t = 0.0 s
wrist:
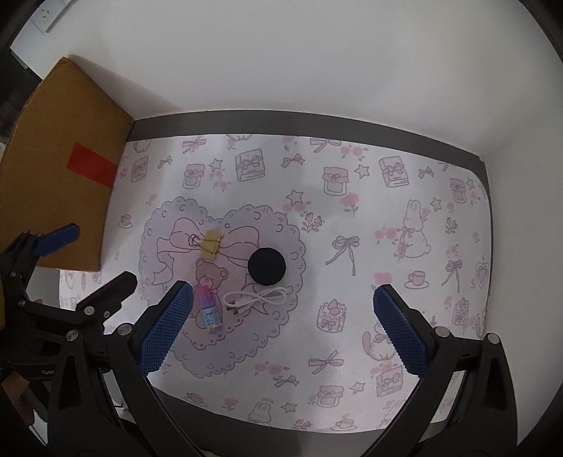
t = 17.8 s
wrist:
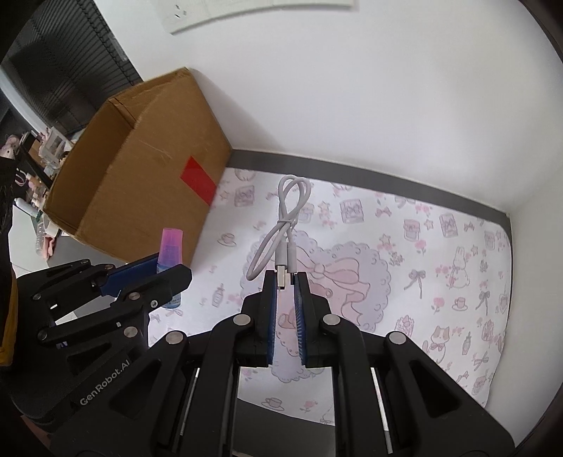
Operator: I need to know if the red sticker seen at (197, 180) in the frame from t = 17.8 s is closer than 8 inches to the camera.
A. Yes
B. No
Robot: B.
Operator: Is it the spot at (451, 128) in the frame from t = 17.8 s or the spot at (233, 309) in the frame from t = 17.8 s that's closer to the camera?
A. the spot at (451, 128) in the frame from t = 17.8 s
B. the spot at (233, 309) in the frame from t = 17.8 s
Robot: A.
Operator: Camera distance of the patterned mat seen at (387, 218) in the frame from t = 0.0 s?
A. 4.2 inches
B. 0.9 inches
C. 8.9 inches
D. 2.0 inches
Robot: C.
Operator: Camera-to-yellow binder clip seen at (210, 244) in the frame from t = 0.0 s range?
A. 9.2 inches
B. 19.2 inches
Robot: A.
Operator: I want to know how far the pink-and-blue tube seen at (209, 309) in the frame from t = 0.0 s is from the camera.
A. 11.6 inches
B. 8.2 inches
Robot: B.
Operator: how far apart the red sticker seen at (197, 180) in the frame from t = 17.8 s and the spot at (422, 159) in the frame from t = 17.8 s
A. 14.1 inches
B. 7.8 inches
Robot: A.
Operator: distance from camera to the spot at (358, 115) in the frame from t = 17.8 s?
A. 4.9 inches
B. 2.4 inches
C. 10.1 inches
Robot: C.
